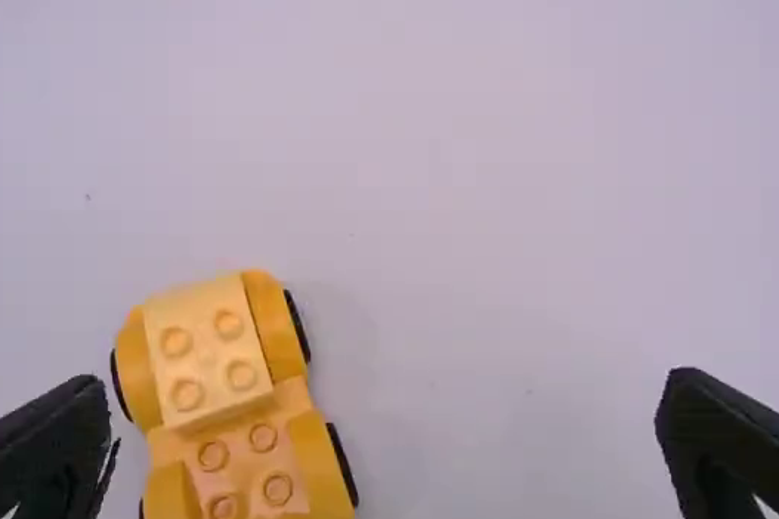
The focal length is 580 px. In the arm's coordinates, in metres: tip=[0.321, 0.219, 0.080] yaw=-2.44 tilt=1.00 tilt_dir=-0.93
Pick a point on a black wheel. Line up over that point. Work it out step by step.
Black wheel: pixel (333, 433)
Where the gripper would land: (356, 474)
Gap right in the image ~ -0.008 m
Gap up in the image ~ 0.009 m
Image right, in the arm's axes = (cos(yaw), sin(yaw)) = (cos(-2.44), sin(-2.44)) = (-0.764, -0.645)
Image up, in the arm's axes = (-sin(yaw), cos(yaw)) = (0.645, -0.764)
Move = gap right * image right + gap up * image up = -0.008 * (-0.764, -0.645) + 0.009 * (0.645, -0.764) = (0.012, -0.002) m
Target = tip + move = (0.321, 0.219) + (0.012, -0.002) = (0.333, 0.217) m
Distance to move = sqrt(0.012**2 + (-0.002)**2) = 0.012 m
Lined up already (within 0.02 m)? 0.012 < 0.02, so yes
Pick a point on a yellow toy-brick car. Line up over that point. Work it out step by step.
Yellow toy-brick car: pixel (212, 355)
Where the gripper would land: (356, 474)
Gap right in the image ~ -0.045 m
Gap up in the image ~ 0.029 m
Image right, in the arm's axes = (cos(yaw), sin(yaw)) = (cos(-2.44), sin(-2.44)) = (-0.764, -0.645)
Image up, in the arm's axes = (-sin(yaw), cos(yaw)) = (0.645, -0.764)
Move = gap right * image right + gap up * image up = -0.045 * (-0.764, -0.645) + 0.029 * (0.645, -0.764) = (0.053, 0.007) m
Target = tip + move = (0.321, 0.219) + (0.053, 0.007) = (0.374, 0.226) m
Distance to move = sqrt(0.053**2 + 0.007**2) = 0.053 m
Lined up already (within 0.02 m)? 0.053 >= 0.02, so no
